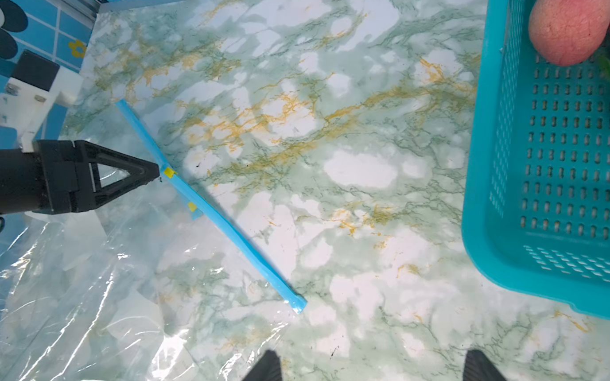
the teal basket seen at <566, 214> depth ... 22.2 cm
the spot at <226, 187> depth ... 40.2 cm
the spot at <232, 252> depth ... 37.5 cm
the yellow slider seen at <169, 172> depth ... 43.8 cm
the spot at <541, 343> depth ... 21.3 cm
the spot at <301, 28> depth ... 41.5 cm
